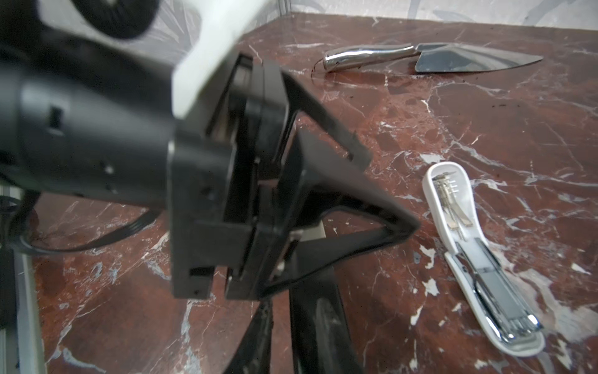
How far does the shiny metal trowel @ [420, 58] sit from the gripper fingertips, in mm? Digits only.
362
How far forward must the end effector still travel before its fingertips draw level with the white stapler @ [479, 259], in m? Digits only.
0.041
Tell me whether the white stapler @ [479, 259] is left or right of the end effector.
right
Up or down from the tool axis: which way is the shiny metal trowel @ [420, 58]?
up
